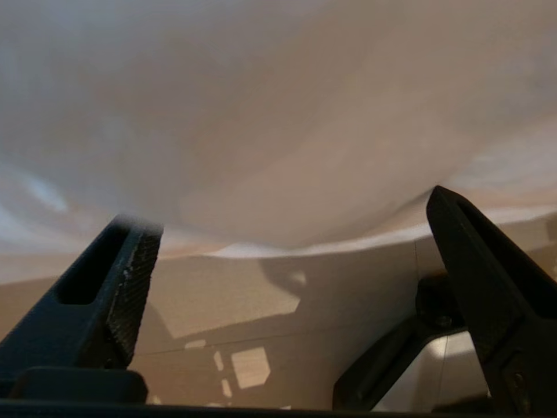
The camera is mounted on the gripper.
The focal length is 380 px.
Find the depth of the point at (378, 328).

28.7 inches.

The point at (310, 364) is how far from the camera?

29.2 inches.

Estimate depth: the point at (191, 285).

26.6 inches.

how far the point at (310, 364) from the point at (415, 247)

12.1 inches.

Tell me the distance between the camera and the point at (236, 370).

28.7 inches.

